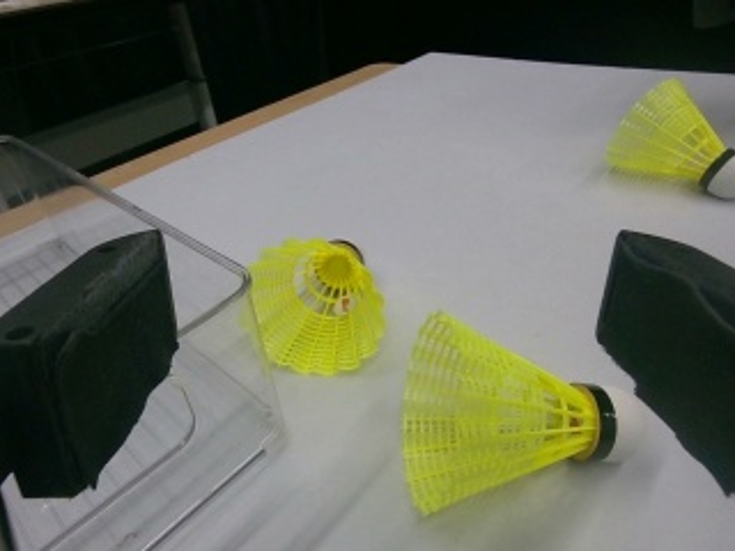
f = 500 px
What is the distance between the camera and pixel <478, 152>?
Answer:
0.410 m
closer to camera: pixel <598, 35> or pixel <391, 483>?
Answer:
pixel <391, 483>
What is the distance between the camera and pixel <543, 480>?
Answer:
0.177 m
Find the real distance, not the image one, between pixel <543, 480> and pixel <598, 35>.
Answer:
0.729 m
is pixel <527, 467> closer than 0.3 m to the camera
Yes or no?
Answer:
yes
